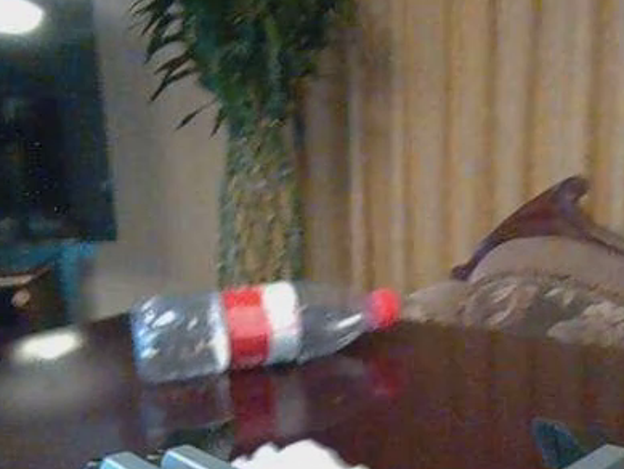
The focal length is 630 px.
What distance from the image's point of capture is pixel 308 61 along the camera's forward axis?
7.013 ft

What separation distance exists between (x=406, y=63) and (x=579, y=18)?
668 millimetres

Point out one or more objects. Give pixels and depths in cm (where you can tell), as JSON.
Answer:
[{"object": "scrap", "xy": [302, 461]}, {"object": "bottle", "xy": [259, 331], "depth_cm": 46.6}]

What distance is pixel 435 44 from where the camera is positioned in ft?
7.89

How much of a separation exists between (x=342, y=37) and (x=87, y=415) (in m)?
2.14

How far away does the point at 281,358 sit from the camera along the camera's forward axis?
1.560ft

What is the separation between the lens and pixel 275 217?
2156 mm

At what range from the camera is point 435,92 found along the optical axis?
2.43 m

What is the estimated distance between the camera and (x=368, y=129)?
2618 millimetres

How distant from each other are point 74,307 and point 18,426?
8.041 feet

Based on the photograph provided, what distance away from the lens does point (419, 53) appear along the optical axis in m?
2.45

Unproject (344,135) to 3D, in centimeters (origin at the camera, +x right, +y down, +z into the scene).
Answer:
(14.0, -41.3, 269.4)

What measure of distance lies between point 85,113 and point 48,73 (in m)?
0.17

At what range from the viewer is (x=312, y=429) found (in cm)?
37.1

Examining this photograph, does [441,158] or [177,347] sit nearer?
[177,347]

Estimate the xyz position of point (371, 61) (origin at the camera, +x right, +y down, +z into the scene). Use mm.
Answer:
(243, -691, 2577)

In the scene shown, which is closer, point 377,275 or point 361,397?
point 361,397

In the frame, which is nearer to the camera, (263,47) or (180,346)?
(180,346)
